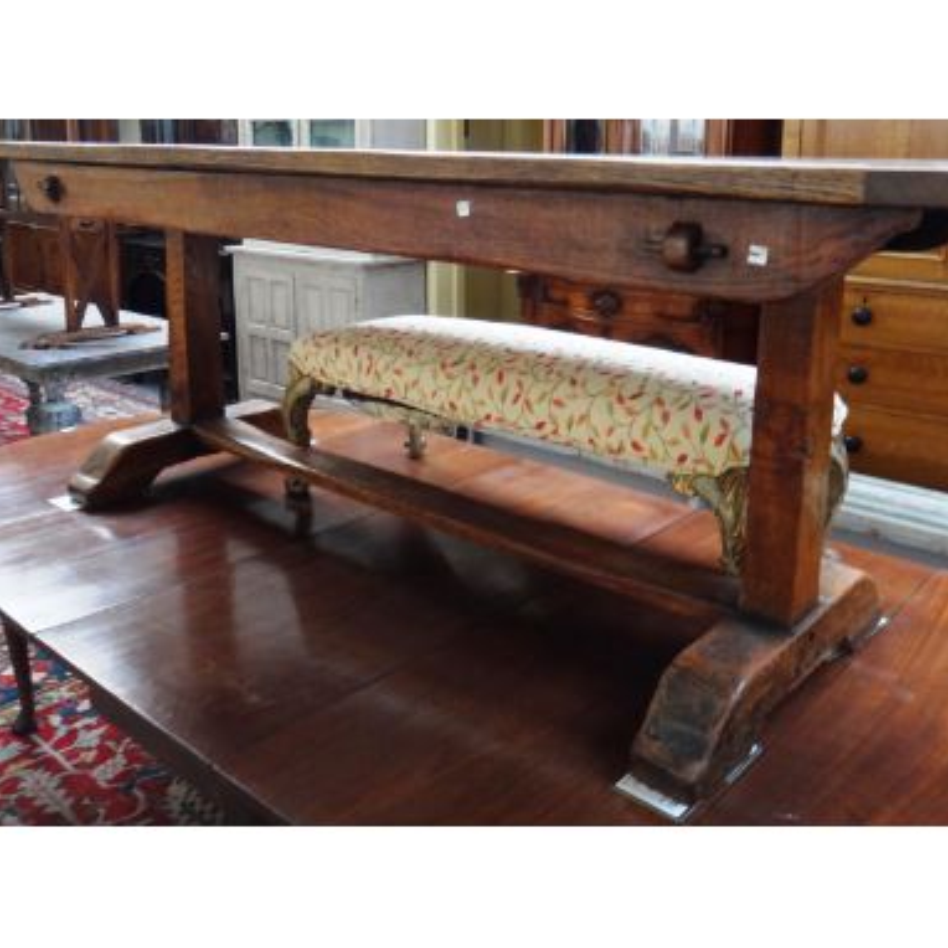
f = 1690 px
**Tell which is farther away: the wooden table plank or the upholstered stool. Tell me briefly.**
That would be the upholstered stool.

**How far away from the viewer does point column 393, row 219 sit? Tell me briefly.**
Roughly 8.8 feet.

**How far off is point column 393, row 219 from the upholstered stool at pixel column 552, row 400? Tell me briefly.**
I'd say 1.4 feet.

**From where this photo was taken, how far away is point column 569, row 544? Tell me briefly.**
Its depth is about 9.4 feet.

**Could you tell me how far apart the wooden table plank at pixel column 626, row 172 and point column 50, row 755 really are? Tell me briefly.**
That's roughly 7.7 feet.

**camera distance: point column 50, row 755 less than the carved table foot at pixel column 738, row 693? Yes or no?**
No.

